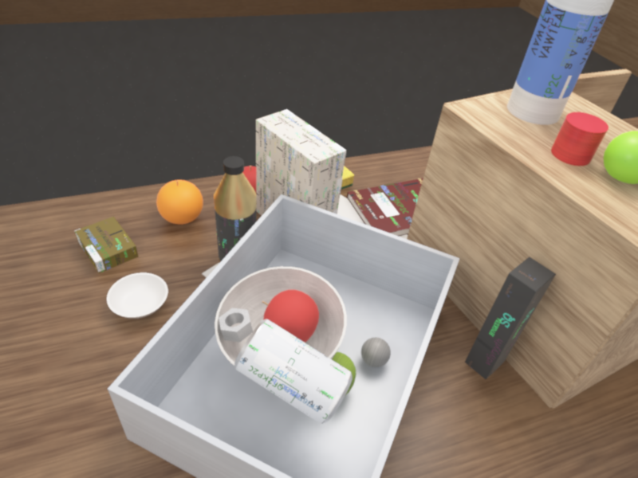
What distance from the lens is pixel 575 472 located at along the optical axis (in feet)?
2.100

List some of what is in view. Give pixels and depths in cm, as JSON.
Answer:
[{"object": "box", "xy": [297, 163], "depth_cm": 78.7}, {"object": "can", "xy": [293, 371], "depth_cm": 53.6}, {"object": "cylinder", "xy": [579, 139], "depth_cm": 61.0}, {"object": "bowl", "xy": [137, 295], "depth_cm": 78.8}]

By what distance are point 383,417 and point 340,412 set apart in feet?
0.191

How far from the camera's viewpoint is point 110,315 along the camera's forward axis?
0.762 m

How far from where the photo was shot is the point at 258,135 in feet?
2.764

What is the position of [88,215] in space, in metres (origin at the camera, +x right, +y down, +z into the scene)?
(-0.426, -0.044, 0.921)

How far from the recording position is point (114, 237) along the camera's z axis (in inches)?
33.29

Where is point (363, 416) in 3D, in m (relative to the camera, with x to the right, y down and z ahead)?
(0.059, 0.238, 0.668)

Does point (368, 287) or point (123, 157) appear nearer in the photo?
point (368, 287)

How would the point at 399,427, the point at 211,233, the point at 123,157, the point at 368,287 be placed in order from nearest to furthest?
1. the point at 399,427
2. the point at 368,287
3. the point at 211,233
4. the point at 123,157

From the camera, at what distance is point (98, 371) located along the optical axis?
0.690 meters

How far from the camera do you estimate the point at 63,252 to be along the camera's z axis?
2.786 feet

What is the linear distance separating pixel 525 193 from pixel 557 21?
218 mm

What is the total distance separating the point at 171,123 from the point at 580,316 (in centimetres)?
253.9

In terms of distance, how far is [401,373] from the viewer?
0.722 metres

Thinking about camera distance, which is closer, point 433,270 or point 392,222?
point 433,270

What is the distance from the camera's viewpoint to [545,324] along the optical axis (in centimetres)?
66.7

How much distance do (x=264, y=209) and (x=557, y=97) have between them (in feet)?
1.704
